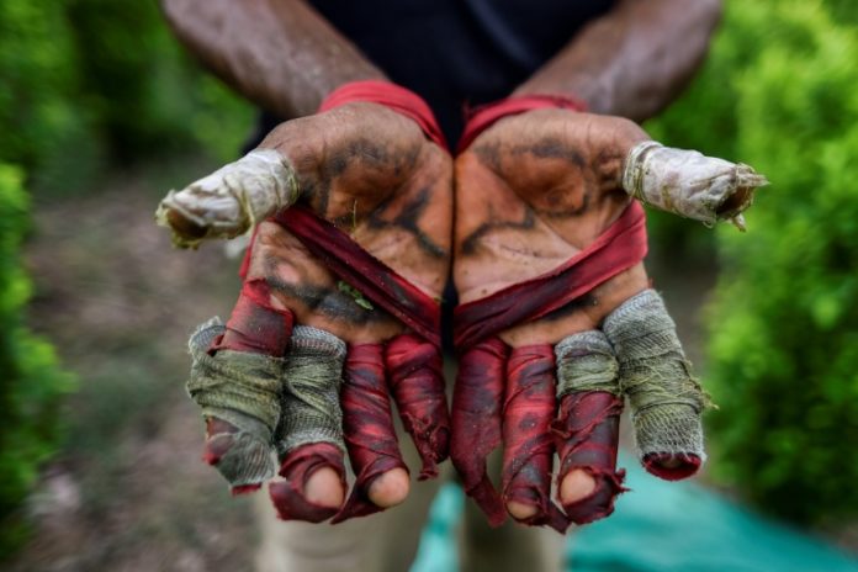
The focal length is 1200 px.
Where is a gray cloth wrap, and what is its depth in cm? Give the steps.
Position in the image: (656, 377)
Edges: (631, 297), (681, 454)
Apparent size = √((681 − 631)² + (454 − 297)²) = 165 px
True size ≈ 7.2 cm
Distance from the camera = focal length × true size / apparent size = 1200 × 7.2 / 165 = 52.4 cm
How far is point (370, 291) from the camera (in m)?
0.543
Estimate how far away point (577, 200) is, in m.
0.564
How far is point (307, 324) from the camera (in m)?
0.532
